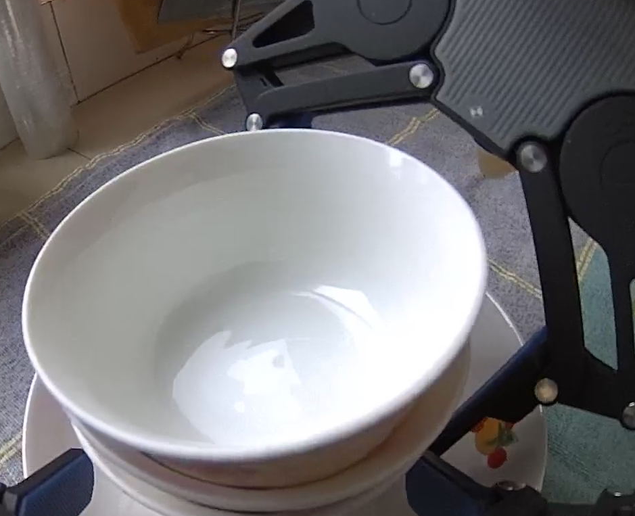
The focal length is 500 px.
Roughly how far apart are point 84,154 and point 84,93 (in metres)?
0.12

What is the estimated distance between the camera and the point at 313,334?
0.14m

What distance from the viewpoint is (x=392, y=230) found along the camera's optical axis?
13.7 centimetres

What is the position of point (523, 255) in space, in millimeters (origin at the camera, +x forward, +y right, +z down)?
(280, 121, -5)

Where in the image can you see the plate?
(513, 464)

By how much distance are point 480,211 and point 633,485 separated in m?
0.19

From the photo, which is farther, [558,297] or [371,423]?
[558,297]

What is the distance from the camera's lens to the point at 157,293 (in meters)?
0.14

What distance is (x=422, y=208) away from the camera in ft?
0.42

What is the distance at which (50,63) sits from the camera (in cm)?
32.6

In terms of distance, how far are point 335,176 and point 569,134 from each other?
0.07 meters

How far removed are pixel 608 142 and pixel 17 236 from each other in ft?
1.04

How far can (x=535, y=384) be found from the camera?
0.426 feet

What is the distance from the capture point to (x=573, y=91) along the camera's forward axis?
0.12 metres

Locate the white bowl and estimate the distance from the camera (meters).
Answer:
(256, 315), 0.147 meters

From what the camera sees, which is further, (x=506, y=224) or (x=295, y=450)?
(x=506, y=224)

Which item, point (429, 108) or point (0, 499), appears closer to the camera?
point (0, 499)

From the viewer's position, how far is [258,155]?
0.14m

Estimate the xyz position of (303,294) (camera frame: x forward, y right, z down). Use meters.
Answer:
(0.151, -0.004, 0.011)
